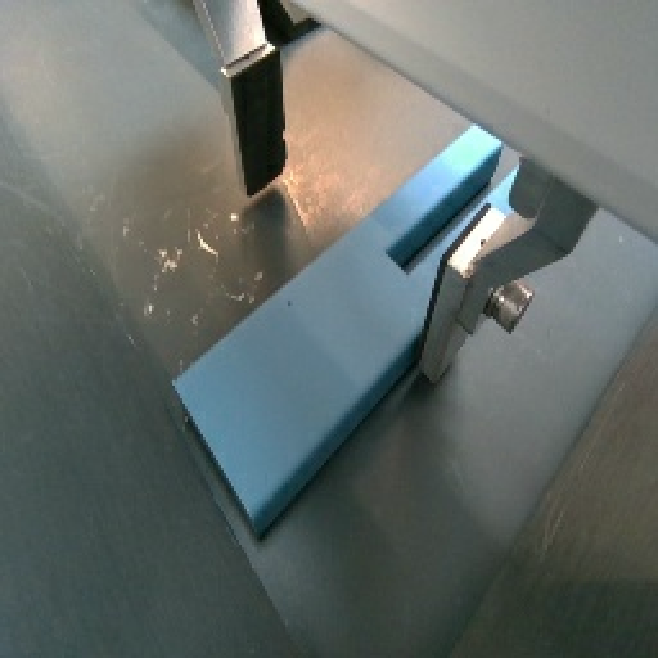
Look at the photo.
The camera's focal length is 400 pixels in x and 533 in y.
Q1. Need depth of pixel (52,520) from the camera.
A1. 77 mm

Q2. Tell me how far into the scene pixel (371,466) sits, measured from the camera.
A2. 121 mm

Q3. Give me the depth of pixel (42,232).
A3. 137 mm

